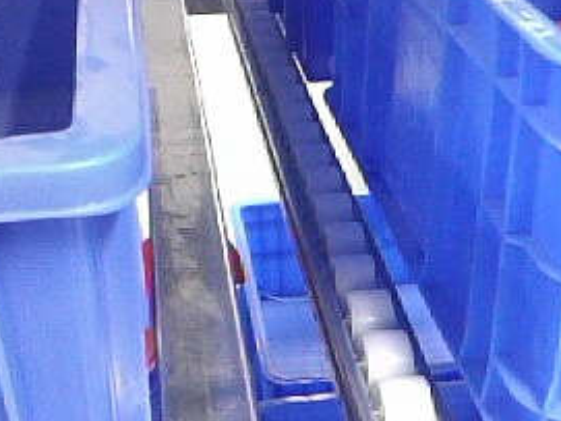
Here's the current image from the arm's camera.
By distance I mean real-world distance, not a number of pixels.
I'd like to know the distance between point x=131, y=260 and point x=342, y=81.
~37.0 cm.

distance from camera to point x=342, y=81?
~64.8 cm.

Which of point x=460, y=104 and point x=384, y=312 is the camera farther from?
Point x=384, y=312.

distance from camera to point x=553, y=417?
~35.9 cm.

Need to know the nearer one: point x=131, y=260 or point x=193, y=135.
Point x=131, y=260.

